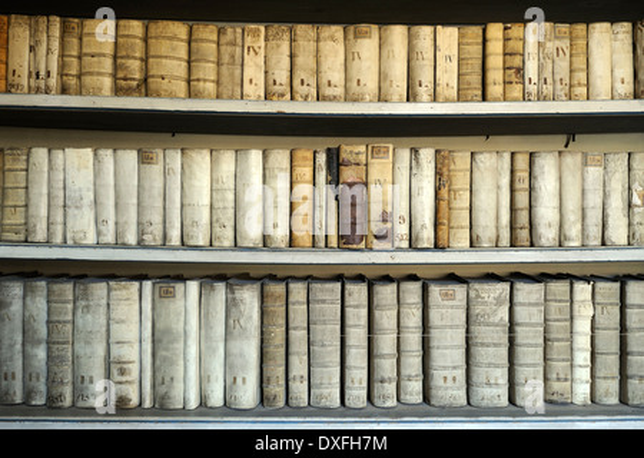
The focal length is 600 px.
- Before I go further, how long is the parchment-bound book seen at (244, 344), in feet?
- 1 ft
- Before the grasp: does the parchment-bound book seen at (244, 344) fit within a 0.45 ft grip aperture? Return a boolean.
- true
